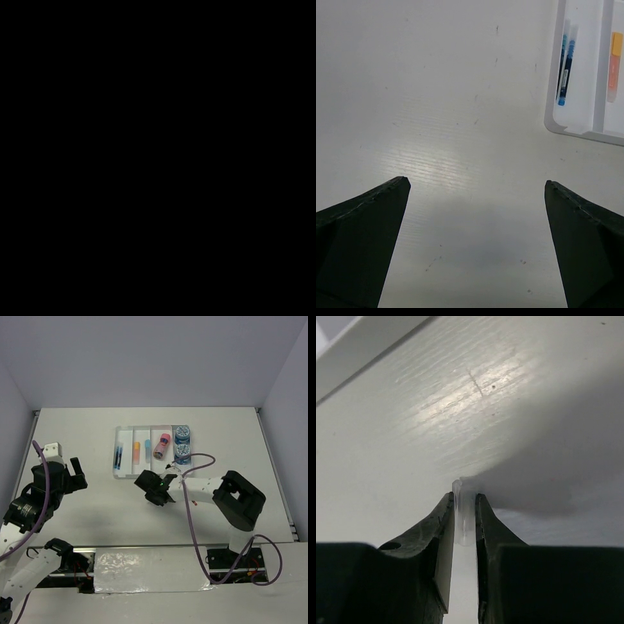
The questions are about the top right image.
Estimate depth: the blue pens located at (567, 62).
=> approximately 15.6 inches
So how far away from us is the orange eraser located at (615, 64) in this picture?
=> approximately 15.4 inches
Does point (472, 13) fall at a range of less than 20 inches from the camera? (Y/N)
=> Y
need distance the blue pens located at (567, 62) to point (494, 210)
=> approximately 10.3 inches
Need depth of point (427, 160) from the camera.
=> approximately 14.4 inches
